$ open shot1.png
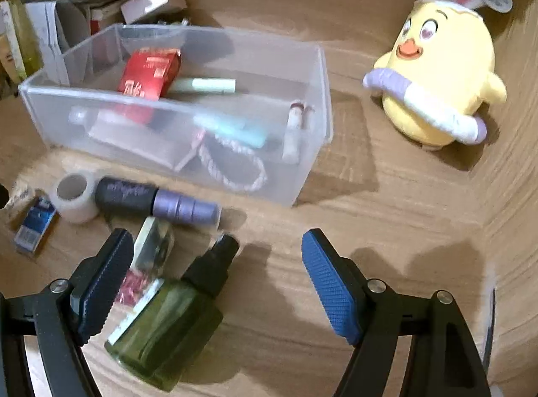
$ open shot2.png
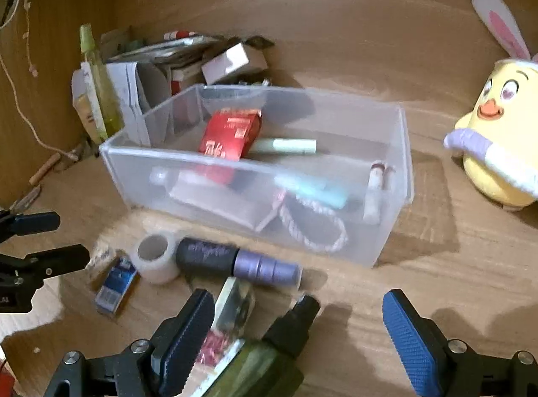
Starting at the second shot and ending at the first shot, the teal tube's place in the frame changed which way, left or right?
Left

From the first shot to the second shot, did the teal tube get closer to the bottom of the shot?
Yes

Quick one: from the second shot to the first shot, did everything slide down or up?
Up

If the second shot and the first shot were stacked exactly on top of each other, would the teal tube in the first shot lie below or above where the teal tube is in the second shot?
Above

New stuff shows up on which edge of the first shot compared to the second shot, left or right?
Right

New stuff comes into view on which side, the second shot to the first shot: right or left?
Right

